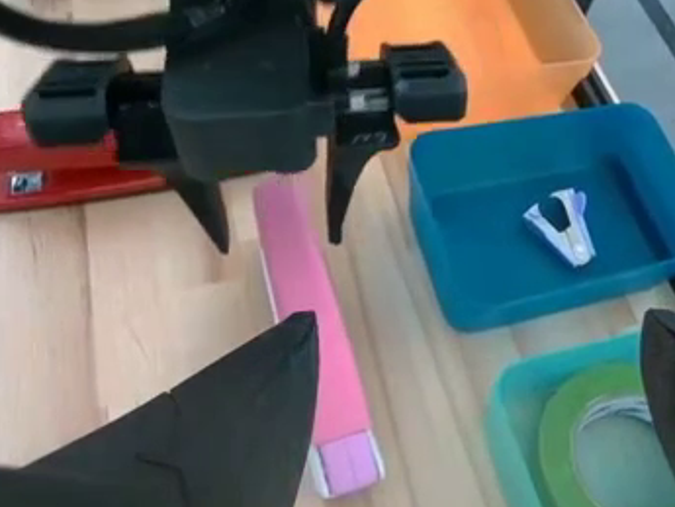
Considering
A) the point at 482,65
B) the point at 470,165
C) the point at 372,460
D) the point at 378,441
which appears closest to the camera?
the point at 372,460

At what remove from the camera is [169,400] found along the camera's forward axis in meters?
0.08

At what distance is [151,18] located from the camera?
0.24 meters

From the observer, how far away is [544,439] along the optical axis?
35.4 centimetres

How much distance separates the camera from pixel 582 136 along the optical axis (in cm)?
44.3

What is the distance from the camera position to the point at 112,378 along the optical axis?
39.8 cm

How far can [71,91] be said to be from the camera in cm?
27.1

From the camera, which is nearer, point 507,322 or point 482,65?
point 507,322

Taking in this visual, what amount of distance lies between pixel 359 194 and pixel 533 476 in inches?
8.85

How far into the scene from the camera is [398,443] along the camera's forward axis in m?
0.38

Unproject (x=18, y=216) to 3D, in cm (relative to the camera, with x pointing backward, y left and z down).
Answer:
(-44.6, 20.5, -2.5)

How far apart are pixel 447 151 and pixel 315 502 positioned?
233 millimetres

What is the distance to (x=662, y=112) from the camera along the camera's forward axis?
1.61m

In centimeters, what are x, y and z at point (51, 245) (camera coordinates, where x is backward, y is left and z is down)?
(-43.7, 18.0, -0.6)

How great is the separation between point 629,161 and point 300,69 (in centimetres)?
32.7

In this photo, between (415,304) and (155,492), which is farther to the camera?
(415,304)

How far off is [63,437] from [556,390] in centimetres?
28.6
